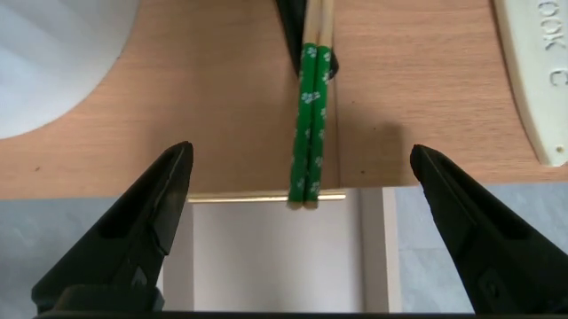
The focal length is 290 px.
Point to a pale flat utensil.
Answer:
[532,80]

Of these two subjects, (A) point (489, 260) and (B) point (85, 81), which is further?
(B) point (85, 81)

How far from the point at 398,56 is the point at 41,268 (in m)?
1.210

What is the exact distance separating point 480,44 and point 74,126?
23.0cm

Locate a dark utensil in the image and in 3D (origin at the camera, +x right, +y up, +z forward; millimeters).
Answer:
[293,35], at (6, 68, 159)

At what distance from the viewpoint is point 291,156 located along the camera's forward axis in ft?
0.523

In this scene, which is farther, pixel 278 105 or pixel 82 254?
pixel 278 105

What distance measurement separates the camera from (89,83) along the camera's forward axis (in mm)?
153

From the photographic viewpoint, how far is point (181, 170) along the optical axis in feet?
0.380

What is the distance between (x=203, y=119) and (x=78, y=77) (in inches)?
2.52

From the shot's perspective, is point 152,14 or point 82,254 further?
point 152,14

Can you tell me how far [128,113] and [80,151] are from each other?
0.033m

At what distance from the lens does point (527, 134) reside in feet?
0.510

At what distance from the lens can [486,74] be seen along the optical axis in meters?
0.161

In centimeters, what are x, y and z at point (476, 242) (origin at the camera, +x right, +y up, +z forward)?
(6.1, -2.6, 9.2)

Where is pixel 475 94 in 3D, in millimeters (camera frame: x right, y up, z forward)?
(106, 36, 160)

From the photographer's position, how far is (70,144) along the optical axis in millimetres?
159

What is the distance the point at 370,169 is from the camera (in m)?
0.160

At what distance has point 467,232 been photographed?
0.093 metres
